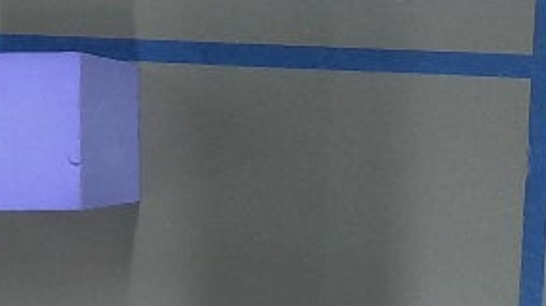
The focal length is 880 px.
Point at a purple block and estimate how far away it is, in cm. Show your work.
Position in the image: (35, 131)
Endpoints: (34, 54), (34, 209)
Span in the image = 209 - 54 = 155 px
Real span: about 5.9 cm
Distance from the camera = focal length * real span / span in the image = 880 * 5.9 / 155 = 33.5 cm
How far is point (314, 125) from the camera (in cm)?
38.5
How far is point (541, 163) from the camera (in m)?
0.38
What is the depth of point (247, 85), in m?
0.39
